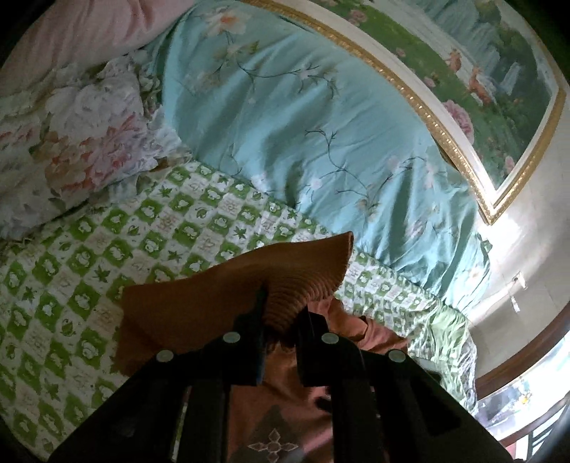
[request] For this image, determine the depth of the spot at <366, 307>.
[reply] 0.496 m.
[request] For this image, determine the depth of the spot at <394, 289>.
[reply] 0.549 m.
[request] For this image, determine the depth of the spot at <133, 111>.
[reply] 0.279 m.
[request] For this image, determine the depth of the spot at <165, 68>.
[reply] 0.284 m.
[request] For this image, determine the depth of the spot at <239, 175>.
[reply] 0.440 m.
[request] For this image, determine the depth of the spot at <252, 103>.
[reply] 0.340 m.
